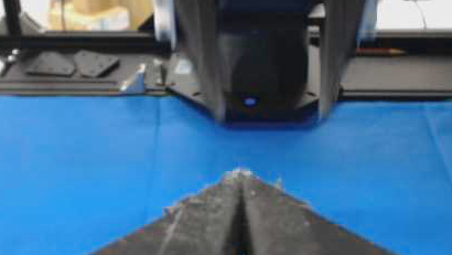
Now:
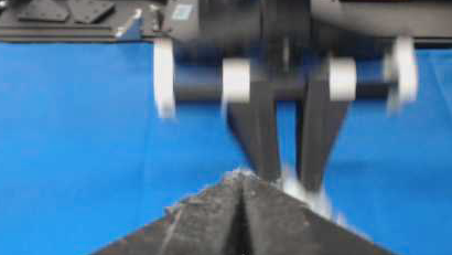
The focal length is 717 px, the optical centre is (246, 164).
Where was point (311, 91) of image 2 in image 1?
moved
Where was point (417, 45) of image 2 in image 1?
[412, 98]
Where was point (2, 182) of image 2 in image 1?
[9, 231]
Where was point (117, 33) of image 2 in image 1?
[122, 87]
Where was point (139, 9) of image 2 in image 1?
[143, 63]
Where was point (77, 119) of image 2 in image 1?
[82, 170]
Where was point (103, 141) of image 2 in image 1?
[107, 191]
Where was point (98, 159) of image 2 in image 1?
[102, 208]
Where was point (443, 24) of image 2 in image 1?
[437, 78]
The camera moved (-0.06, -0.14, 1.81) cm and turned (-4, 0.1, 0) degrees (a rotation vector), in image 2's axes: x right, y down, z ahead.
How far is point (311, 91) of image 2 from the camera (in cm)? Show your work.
Same point in image 1: it moved, so can't triangulate
Estimated depth ~ 33.9 cm
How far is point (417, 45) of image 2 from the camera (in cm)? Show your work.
Same point in image 1: (412, 98)
Lens distortion: small
Without the rotation = (412, 98) rotated by (4, -0.1, 0) degrees = (412, 47)
Disparity in x = 412 - 417 = -5 px, too small to triangulate
Estimated depth ~ 78.1 cm
